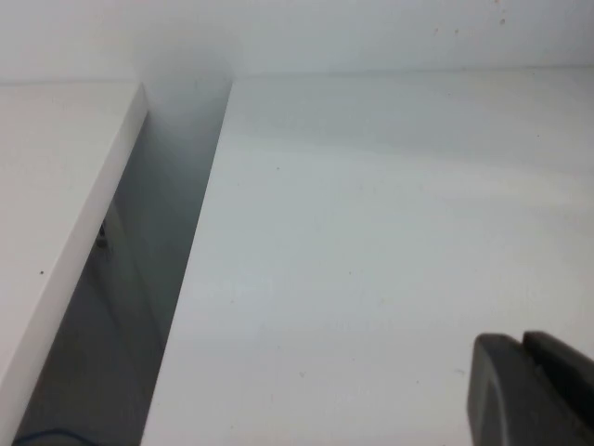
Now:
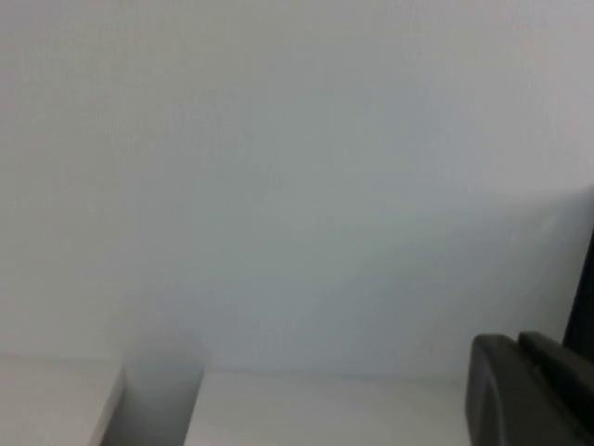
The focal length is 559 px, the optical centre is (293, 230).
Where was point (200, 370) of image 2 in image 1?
[227, 81]
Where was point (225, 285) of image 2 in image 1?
out of view
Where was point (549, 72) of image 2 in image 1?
out of view
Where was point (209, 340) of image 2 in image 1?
[231, 40]
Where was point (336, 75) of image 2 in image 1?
out of view
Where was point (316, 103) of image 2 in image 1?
out of view
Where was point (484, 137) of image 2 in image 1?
out of view
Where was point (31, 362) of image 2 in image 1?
[37, 87]
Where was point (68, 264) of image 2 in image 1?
out of view
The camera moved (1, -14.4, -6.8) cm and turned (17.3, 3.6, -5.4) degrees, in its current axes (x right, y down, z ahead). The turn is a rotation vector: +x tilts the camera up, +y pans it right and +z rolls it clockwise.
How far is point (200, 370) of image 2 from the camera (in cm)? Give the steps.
In image 1: (227, 81)
Lens distortion: small
Corrected for the turn = (227, 81) rotated by (-17.3, -3.6, 5.4) degrees = (200, 245)
Disparity in y = 245 - 370 = -125 px
Pixels from centre = 245 - 230 = 15 px
Depth = (focal length × move down - pixels from centre × move ahead) / disparity = (559 × (-14.4) - 15 × (-6.8)) / (-125) = (-8049.6 - (-102)) / (-125) = -7947.6 / (-125) = 63.6 cm
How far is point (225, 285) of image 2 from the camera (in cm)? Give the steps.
In image 1: out of view, so can't triangulate
Estimated depth ≈ 59.9 cm
